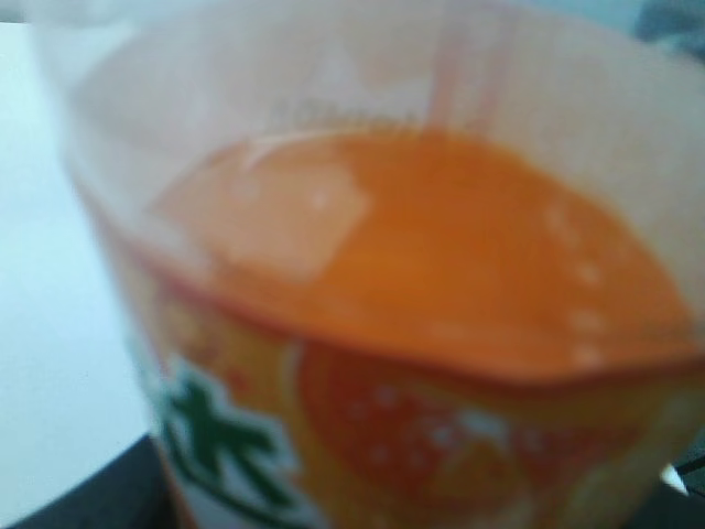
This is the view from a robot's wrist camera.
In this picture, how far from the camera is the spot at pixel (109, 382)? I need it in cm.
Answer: 20.2 centimetres
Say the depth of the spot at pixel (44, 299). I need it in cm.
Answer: 23.3 centimetres
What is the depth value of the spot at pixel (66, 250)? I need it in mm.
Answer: 258 millimetres
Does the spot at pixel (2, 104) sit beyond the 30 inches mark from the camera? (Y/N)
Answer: N
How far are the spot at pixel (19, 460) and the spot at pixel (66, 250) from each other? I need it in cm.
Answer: 10.9 centimetres
